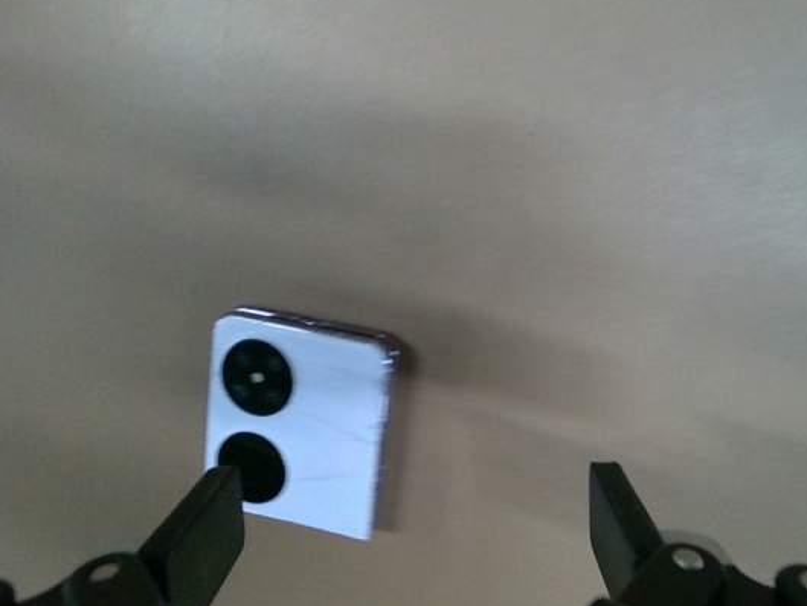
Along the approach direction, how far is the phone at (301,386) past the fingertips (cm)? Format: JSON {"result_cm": 6.9}
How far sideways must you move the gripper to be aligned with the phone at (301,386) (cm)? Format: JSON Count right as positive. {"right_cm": -4.9}
